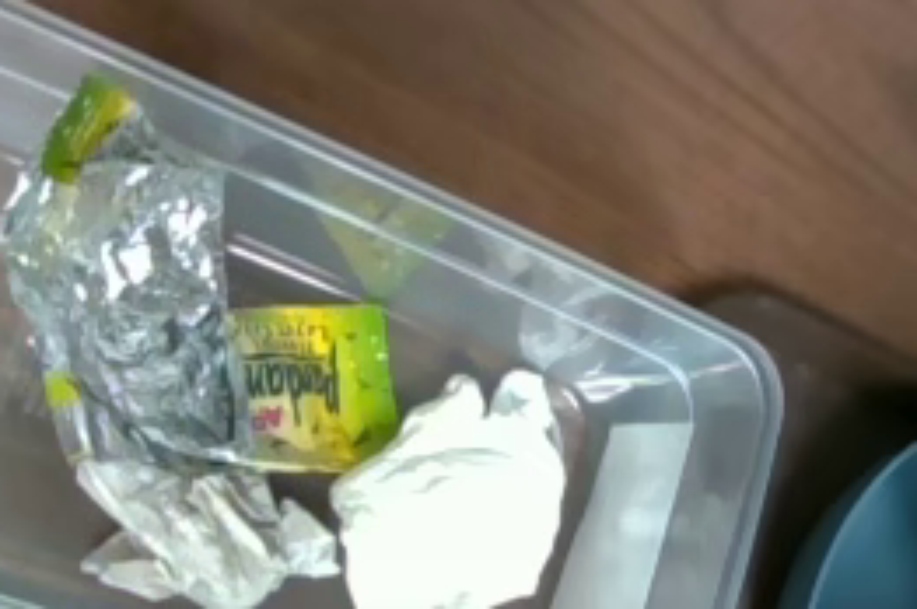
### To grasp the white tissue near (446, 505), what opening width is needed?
8.6 cm

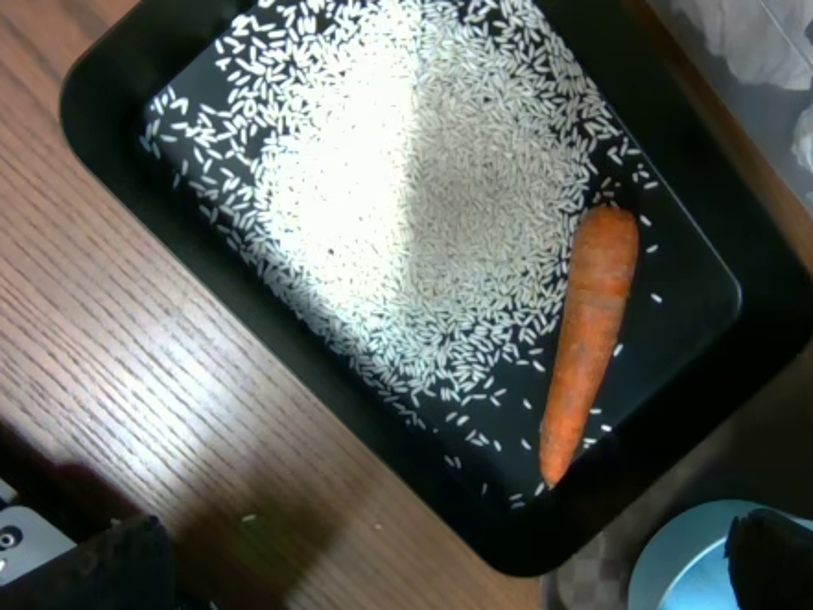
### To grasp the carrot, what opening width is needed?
2.2 cm

